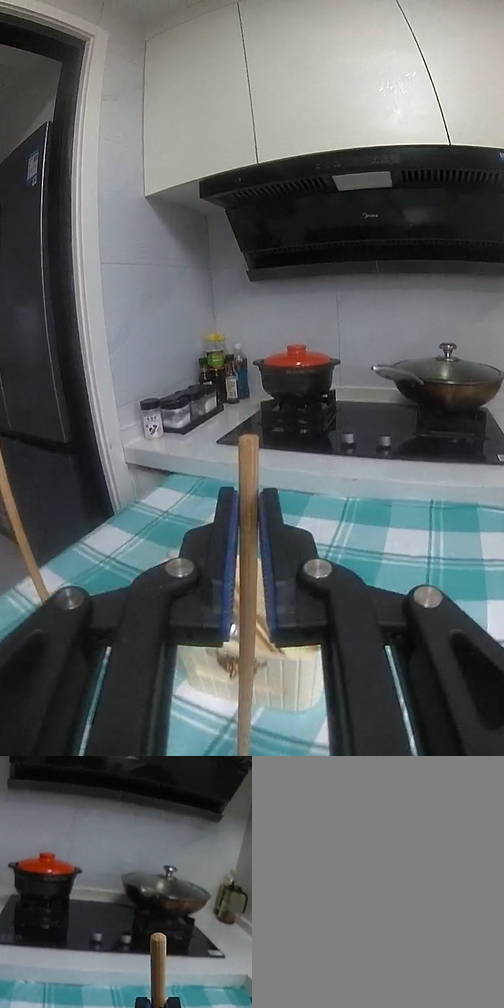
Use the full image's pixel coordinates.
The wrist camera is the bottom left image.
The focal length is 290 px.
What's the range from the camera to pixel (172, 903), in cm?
89.3 centimeters.
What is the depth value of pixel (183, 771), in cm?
101.3 centimeters.
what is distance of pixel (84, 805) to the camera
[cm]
115.4 centimeters.
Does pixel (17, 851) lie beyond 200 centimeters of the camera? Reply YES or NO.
NO.
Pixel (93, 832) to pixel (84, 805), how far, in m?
0.123 meters.
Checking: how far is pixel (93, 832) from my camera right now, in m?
1.193 meters.
